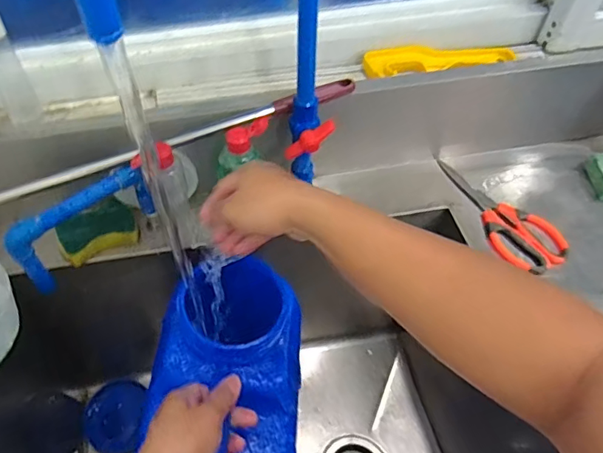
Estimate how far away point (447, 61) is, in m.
0.656
